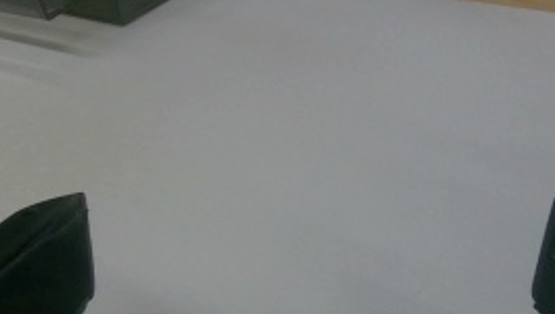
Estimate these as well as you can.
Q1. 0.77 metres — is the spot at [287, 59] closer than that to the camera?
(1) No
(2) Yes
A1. 2

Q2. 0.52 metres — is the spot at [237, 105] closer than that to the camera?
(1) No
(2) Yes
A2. 2

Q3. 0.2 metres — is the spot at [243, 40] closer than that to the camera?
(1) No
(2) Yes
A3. 1

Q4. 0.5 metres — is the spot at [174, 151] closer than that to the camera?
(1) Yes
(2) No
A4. 1

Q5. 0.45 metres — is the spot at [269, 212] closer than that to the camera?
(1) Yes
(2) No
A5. 1

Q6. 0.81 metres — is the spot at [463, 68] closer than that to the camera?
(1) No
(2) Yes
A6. 2

